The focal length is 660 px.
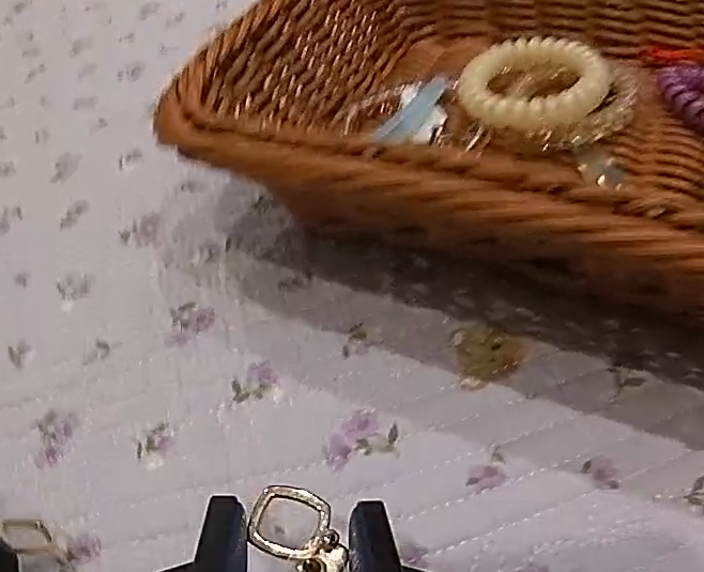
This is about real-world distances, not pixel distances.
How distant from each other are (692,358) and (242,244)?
0.493 feet

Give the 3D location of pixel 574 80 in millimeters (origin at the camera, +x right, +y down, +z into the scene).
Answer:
(80, -74, 219)

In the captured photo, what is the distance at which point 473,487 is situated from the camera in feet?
0.51

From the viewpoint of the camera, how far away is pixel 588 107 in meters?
0.20

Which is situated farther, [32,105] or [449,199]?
[32,105]

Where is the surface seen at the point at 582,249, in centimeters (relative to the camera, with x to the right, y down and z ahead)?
(4.9, -0.8, 13.3)

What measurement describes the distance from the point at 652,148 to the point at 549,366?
0.09 meters

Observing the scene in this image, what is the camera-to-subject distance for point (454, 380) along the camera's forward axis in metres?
0.18

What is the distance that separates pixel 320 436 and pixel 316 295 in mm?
51

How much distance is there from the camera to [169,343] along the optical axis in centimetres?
19.6

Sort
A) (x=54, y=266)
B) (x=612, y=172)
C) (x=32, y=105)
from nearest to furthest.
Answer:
(x=612, y=172) < (x=54, y=266) < (x=32, y=105)

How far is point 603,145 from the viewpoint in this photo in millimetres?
208

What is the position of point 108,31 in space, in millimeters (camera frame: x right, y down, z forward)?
(-152, -167, 381)

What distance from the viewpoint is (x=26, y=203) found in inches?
10.19

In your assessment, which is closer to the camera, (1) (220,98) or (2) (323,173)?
(2) (323,173)

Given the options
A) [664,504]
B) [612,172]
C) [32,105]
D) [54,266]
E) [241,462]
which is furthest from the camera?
[32,105]

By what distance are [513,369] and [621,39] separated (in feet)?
0.56

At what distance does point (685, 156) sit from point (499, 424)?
0.380ft

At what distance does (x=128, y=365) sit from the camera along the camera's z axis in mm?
192

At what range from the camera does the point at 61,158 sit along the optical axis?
0.28 metres

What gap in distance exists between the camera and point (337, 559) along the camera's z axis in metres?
0.14

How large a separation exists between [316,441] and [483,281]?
0.07 metres

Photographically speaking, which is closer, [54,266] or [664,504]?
[664,504]
